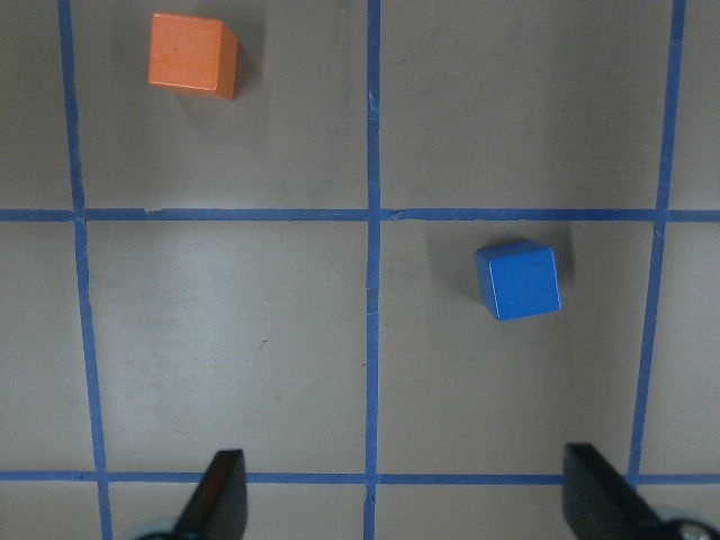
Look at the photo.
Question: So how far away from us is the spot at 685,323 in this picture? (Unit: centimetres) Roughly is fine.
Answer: 45

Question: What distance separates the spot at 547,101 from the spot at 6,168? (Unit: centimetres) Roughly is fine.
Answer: 45

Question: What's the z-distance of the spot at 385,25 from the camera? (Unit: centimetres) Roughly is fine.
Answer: 41

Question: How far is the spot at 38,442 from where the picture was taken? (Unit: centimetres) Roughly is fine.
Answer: 47

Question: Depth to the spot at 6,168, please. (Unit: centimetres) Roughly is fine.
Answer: 43

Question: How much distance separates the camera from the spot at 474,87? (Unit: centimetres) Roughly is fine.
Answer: 42

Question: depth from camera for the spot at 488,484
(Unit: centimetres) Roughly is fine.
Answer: 48

